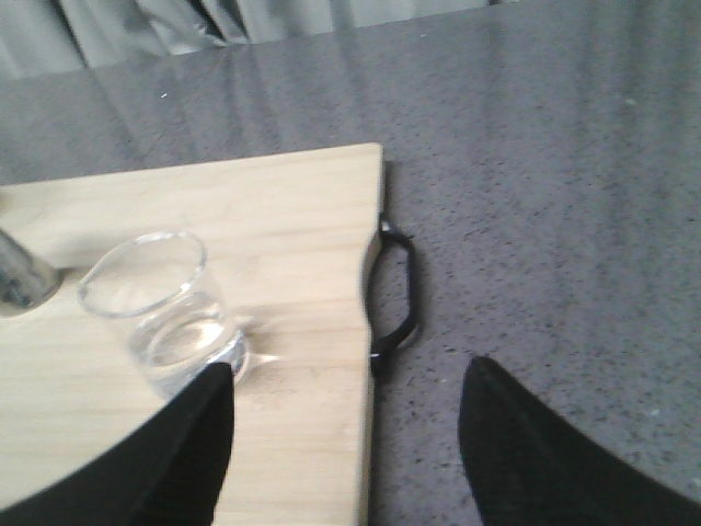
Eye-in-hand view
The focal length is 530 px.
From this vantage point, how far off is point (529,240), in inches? 11.7 inches
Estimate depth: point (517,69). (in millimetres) 472 millimetres
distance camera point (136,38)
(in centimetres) 69.1 centimetres
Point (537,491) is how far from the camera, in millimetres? 79 millimetres
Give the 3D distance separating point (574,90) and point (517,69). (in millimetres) 66 millimetres
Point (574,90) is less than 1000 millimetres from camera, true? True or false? true
